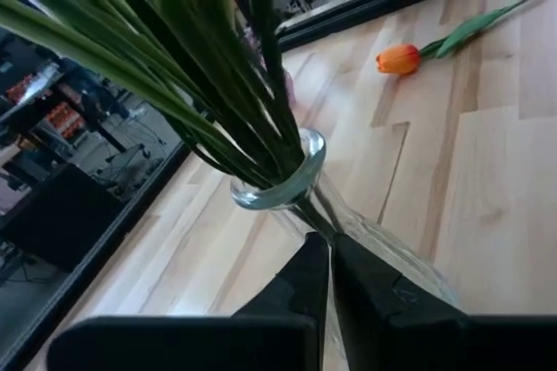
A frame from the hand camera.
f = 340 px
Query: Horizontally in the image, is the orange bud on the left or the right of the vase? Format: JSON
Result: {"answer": "right"}
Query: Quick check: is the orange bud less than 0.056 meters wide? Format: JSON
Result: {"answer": true}
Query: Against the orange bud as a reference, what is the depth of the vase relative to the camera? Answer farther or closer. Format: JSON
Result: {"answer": "closer"}
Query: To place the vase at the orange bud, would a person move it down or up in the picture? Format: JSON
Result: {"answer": "up"}
